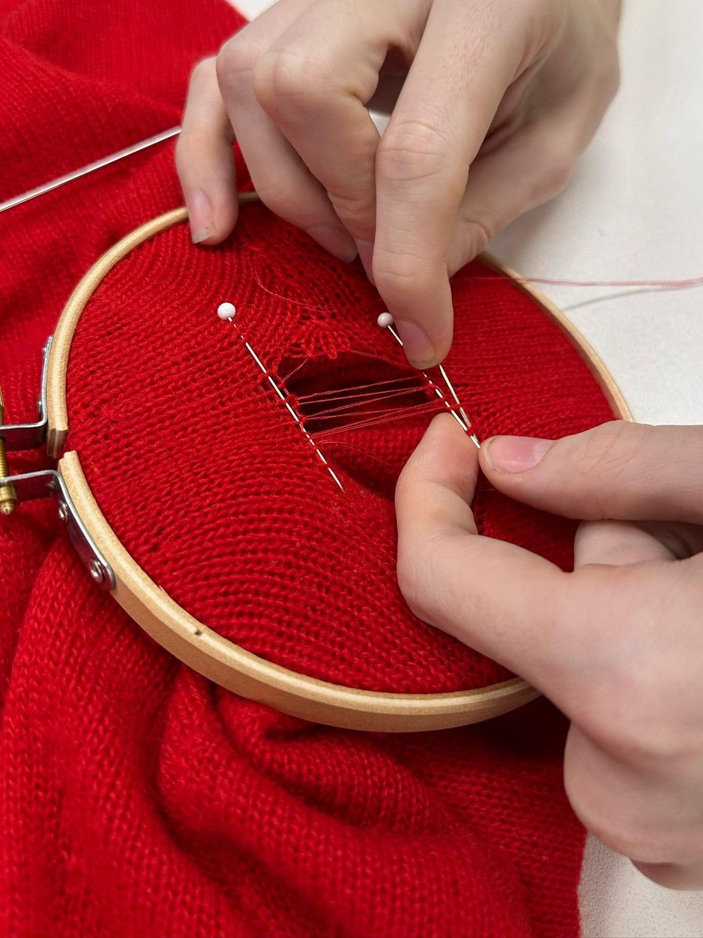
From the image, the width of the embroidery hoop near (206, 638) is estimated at 10.5 centimetres.
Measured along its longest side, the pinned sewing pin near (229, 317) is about 4.6 centimetres.
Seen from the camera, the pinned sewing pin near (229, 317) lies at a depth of 21.6 centimetres.
